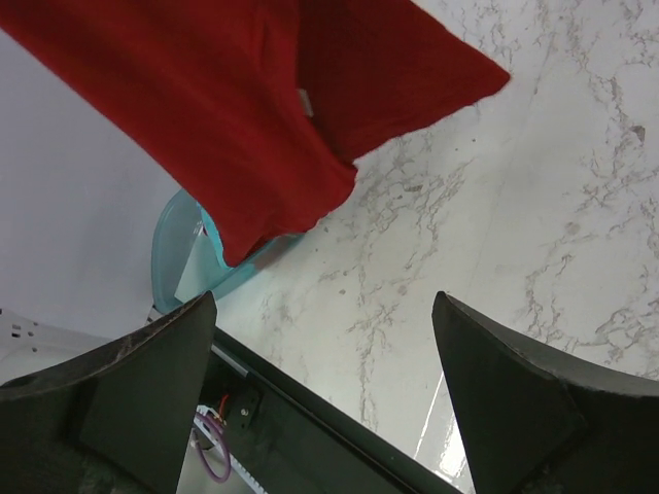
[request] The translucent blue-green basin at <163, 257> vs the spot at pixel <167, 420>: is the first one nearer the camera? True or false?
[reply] false
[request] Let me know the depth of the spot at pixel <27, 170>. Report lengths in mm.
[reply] Its depth is about 666 mm.
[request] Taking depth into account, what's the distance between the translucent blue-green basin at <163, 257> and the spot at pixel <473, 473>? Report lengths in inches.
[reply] Close to 30 in.
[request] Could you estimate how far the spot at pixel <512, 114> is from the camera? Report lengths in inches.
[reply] Its depth is about 18 in.
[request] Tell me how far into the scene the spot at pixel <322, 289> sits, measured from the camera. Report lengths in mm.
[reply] The camera is 577 mm from the spot at pixel <322, 289>.
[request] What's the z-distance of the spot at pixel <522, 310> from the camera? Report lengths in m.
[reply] It's about 0.40 m away.
